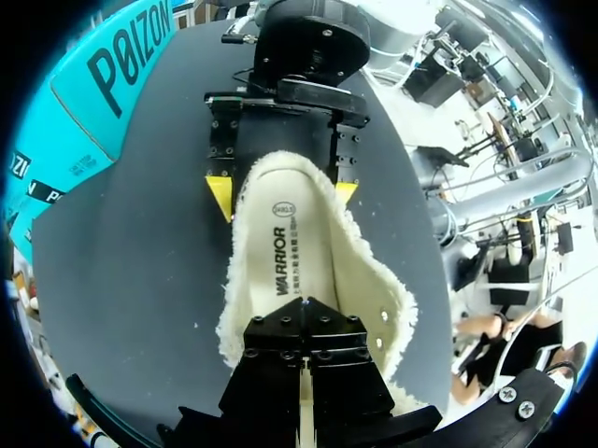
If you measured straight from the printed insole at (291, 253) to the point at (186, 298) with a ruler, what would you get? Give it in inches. It's about 4.0in.
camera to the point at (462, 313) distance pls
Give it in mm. I'd estimate 1185mm.
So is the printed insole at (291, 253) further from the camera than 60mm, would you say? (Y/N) Y
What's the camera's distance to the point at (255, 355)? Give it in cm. The point at (255, 355) sits about 6.6cm away.
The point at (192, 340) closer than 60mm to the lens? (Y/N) N
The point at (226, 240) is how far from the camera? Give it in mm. Estimated at 163mm.
